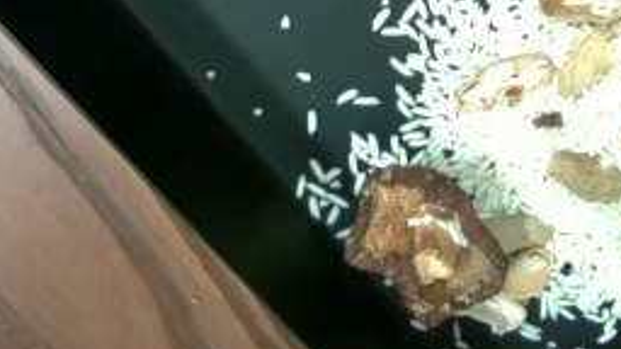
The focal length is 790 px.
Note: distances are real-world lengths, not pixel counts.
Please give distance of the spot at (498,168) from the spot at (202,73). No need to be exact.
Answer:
82 mm.
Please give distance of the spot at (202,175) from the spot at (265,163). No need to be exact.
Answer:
24 mm.
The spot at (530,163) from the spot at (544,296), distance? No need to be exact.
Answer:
43 mm.
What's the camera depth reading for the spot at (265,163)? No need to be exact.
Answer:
222 mm.
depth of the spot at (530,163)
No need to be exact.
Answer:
207 mm.
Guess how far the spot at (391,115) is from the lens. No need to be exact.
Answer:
213 mm.
